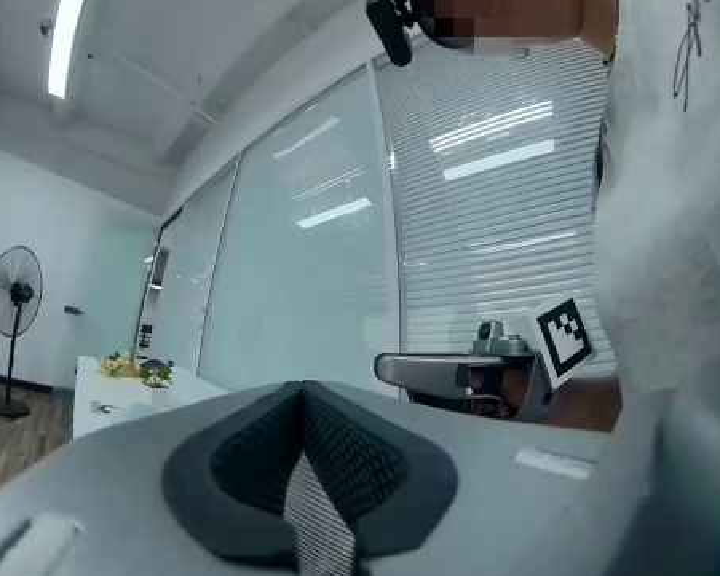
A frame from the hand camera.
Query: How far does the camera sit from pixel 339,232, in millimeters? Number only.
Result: 836
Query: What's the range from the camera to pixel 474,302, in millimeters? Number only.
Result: 579
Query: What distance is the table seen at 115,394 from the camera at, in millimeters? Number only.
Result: 491
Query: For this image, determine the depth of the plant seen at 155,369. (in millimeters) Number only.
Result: 525
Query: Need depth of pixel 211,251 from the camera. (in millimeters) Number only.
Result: 1314
